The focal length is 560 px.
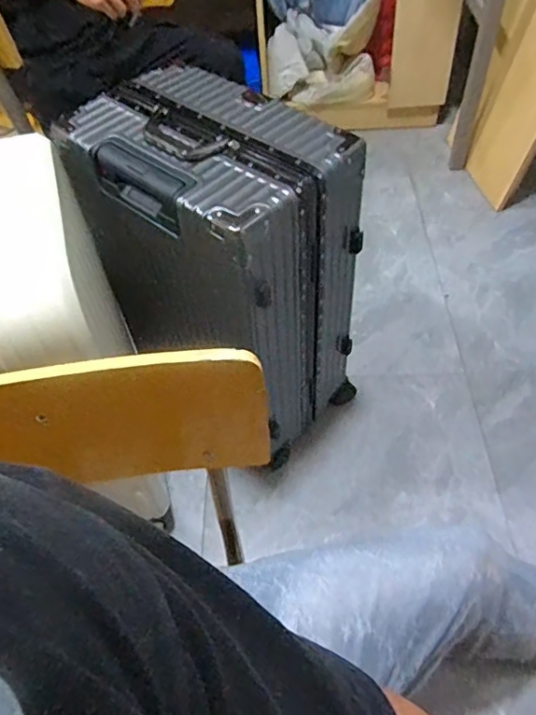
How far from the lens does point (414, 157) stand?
5.715 feet

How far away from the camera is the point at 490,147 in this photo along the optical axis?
1.542 m

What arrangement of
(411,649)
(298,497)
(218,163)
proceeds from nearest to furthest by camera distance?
(411,649) < (218,163) < (298,497)

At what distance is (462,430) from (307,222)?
0.650m

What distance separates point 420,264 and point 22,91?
102.1 cm

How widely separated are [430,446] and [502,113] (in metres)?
0.952

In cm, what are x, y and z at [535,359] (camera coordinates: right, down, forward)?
(60.1, 0.5, 125.8)

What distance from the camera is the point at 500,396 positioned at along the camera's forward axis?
120.0 centimetres

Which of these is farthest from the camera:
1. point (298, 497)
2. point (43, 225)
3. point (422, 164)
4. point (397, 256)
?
point (422, 164)

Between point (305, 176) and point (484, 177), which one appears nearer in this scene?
point (305, 176)

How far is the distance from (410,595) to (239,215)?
18.32 inches

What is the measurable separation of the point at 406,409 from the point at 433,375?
11.2 cm

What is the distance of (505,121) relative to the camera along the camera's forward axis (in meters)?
1.490

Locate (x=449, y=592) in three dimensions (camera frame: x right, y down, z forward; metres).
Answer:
(0.192, 0.249, 0.593)

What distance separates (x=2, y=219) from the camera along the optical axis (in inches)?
26.10

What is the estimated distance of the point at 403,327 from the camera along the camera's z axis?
1.346 meters

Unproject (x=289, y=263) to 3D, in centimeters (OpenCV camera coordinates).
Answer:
(2.8, -12.7, 75.8)

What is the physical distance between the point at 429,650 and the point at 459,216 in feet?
4.193

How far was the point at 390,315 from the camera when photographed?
4.491ft

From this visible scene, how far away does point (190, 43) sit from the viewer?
4.182 feet

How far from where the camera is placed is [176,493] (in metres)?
1.126

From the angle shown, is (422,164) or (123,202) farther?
(422,164)

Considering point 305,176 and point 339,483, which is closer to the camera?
point 305,176
